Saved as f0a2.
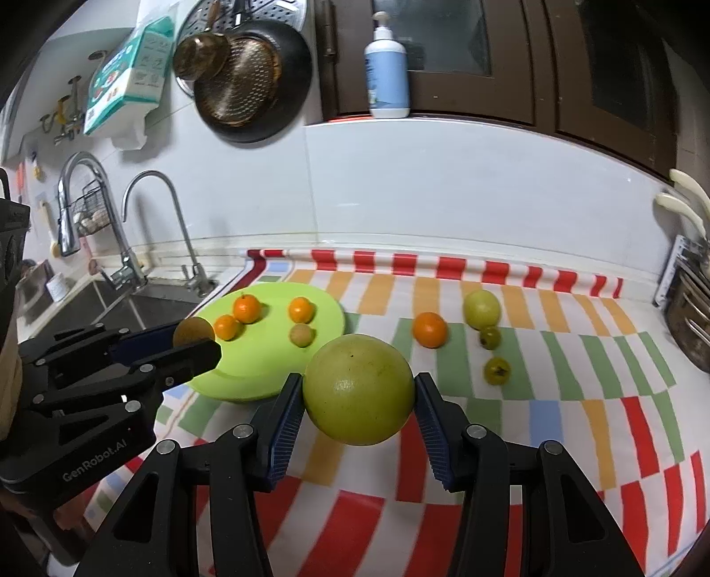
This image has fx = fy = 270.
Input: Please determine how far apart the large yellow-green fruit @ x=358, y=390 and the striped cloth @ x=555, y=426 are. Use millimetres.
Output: 236 millimeters
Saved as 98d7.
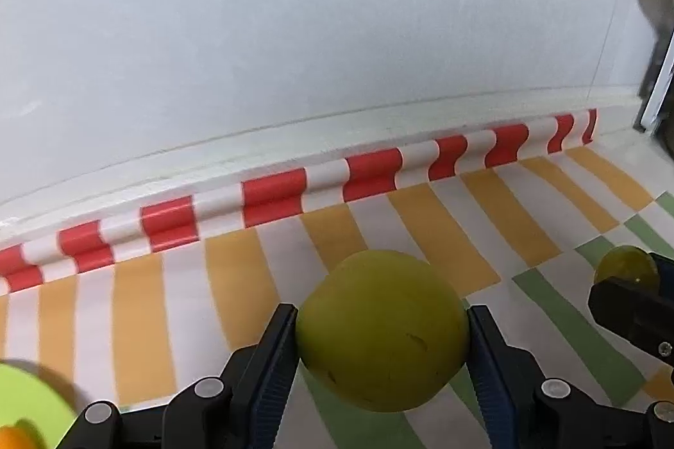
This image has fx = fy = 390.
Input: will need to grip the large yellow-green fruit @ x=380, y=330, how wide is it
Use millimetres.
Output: 43 millimeters
